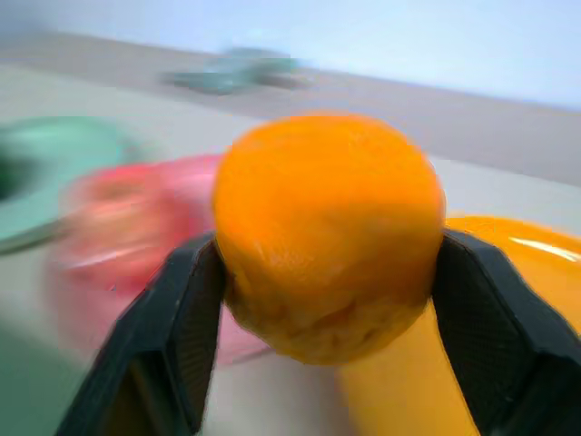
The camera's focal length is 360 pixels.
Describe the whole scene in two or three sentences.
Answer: A gripper with two dark fingers holds a rounded orange object above a pale surface. Behind it, out of focus, are a pink dish with a reddish object on it, a yellow-orange dish on the right and a light green dish on the left. Another blurry greenish object lies farther back, near a pale wall.
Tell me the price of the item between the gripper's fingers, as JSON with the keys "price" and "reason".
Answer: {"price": null, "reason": "The photo shows no price, so it can't be told from the image."}
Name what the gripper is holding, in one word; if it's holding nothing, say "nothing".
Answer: Fruit
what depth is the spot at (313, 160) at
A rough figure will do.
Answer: about 8 centimetres
